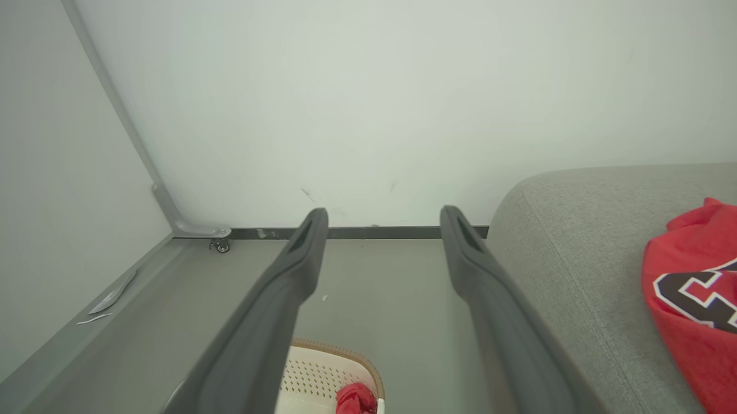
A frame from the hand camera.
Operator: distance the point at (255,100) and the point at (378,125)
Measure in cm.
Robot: 32.5 centimetres
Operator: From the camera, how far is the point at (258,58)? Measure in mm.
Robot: 680 millimetres
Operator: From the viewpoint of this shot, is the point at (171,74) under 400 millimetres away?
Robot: No
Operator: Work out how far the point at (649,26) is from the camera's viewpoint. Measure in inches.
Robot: 20.6 inches
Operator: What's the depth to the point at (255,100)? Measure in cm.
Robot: 73.8 centimetres
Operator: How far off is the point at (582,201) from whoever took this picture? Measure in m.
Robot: 0.375 metres
